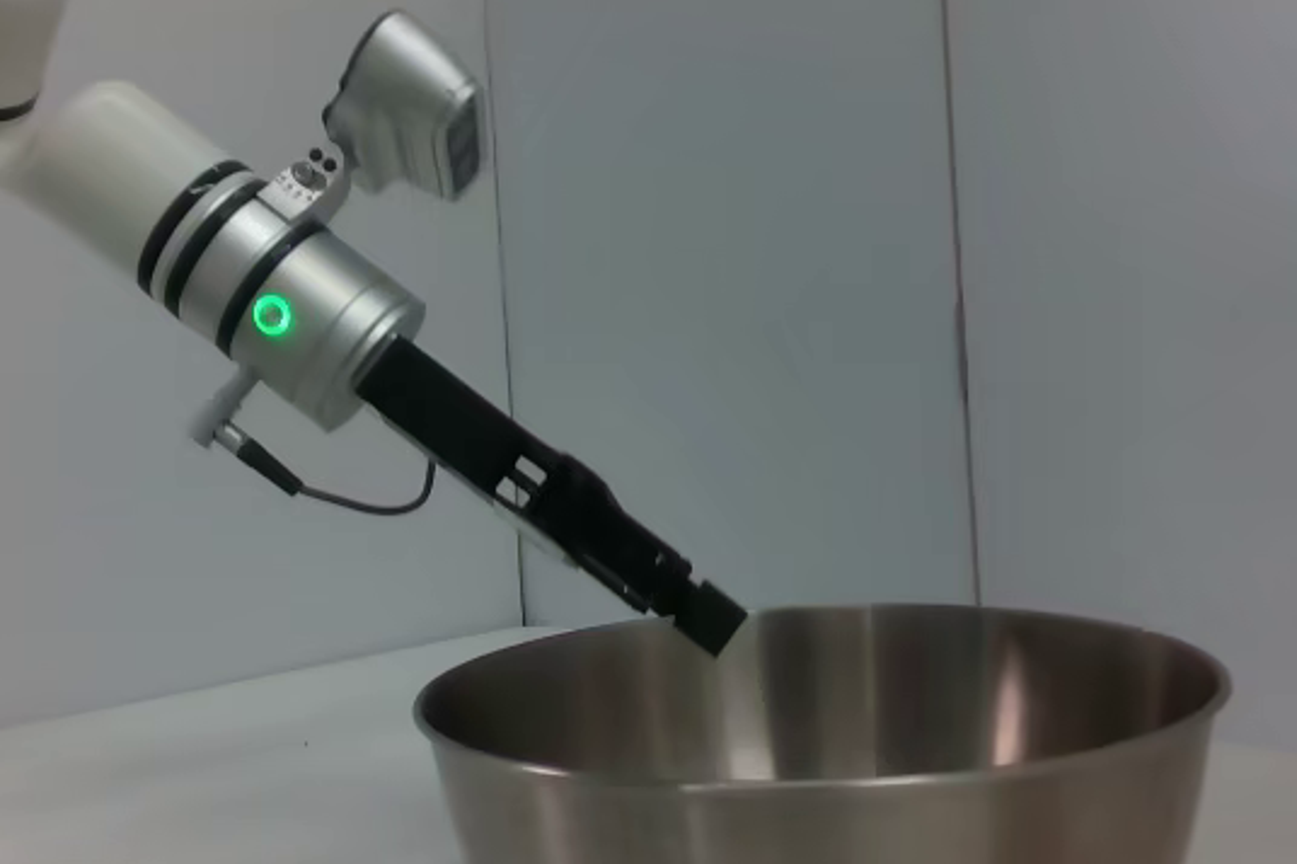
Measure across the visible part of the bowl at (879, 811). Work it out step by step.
Real span: about 17.1 cm
Opposite edges: (451, 811), (1196, 811)
Apparent span = 1196 - 451 = 745 px
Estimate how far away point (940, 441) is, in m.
0.74
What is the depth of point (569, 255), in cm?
96.5
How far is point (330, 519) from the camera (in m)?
0.95
